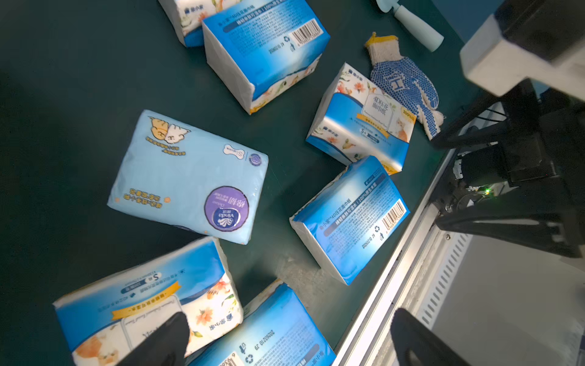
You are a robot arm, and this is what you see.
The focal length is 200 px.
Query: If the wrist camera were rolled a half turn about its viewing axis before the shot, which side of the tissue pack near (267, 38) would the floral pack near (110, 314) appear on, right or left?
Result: right
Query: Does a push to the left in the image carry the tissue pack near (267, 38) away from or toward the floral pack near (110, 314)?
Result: toward
